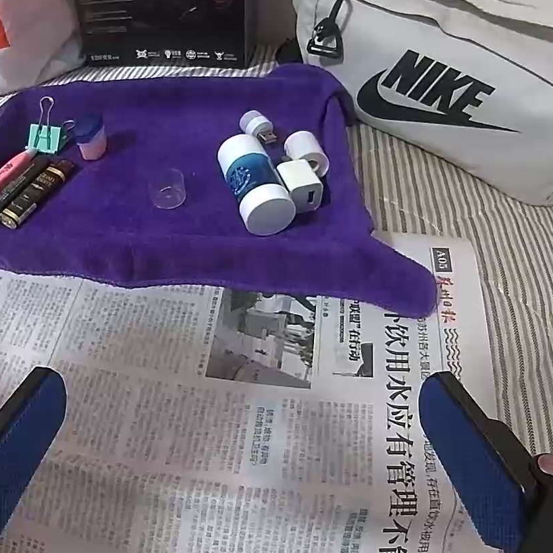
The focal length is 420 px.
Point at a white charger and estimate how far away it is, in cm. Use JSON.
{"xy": [300, 187], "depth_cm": 28.2}
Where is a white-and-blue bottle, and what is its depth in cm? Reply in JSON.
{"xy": [253, 184], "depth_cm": 27.4}
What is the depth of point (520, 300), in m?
0.26
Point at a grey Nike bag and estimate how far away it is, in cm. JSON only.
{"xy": [471, 62], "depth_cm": 27.6}
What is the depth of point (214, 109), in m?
0.38
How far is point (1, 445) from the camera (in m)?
0.07
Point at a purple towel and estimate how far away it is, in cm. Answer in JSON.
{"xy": [125, 240], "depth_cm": 24.5}
